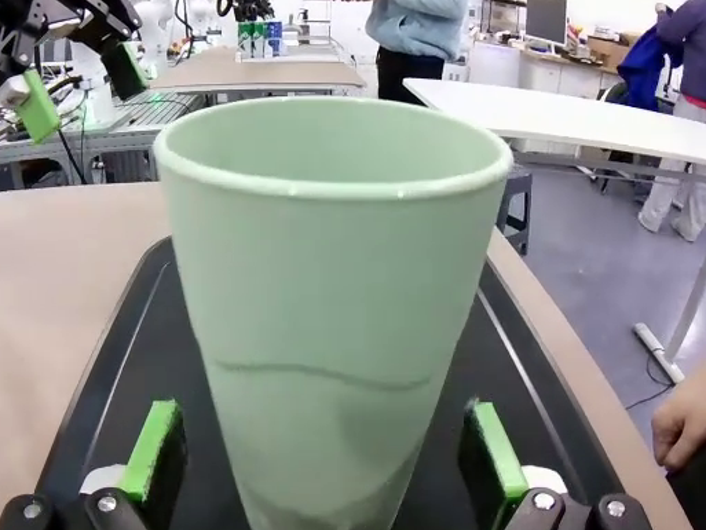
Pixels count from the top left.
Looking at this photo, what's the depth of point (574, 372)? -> 28.2 cm
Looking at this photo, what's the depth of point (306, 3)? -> 340.2 cm
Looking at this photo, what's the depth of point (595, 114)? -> 113.3 cm
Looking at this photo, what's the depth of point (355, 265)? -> 9.2 cm
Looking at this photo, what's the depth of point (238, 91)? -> 124.8 cm
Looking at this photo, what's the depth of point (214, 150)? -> 13.8 cm
